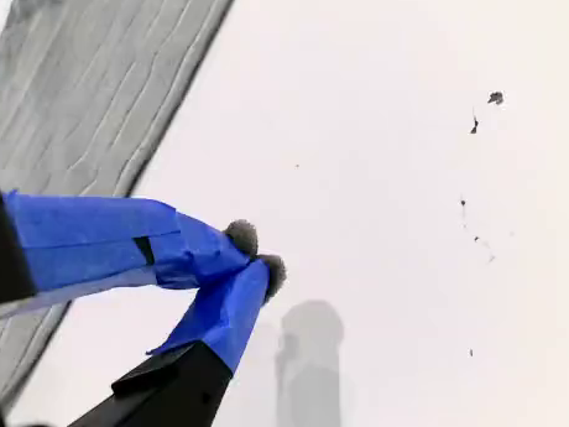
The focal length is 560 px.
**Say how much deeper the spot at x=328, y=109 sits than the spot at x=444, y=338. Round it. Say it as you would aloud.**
Six centimetres

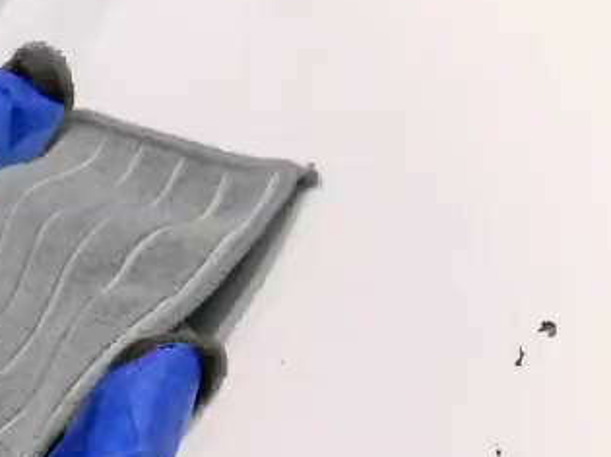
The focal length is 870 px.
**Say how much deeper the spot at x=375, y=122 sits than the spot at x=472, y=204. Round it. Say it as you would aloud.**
Four centimetres

